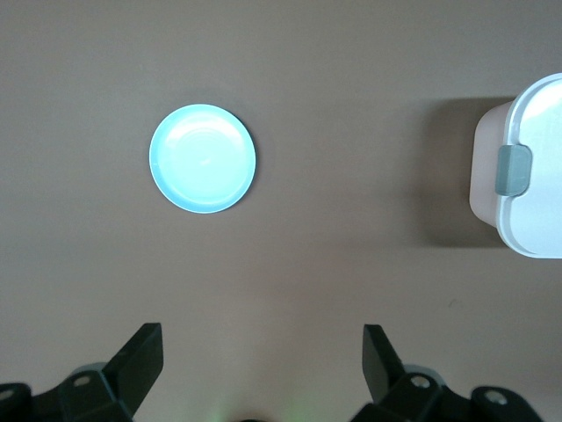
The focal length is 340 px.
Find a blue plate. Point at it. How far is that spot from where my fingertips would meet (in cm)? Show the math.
Where the fingertips would meet: pixel (262, 343), depth ~ 16.4 cm
Blue plate: pixel (202, 157), depth ~ 59.8 cm
Forward = object depth - fingertip depth = 59.8 - 16.4 = 43.4 cm
Right of the fingertips ~ -13.3 cm
Down from the fingertips ~ -16.2 cm
Distance = sqrt(forward**2 + right**2 + down**2) = sqrt(43.4**2 + (-13.3)**2 + (-16.2)**2) = 48.2 cm
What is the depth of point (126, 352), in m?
0.123
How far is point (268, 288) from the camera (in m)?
0.641
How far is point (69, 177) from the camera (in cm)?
61.6
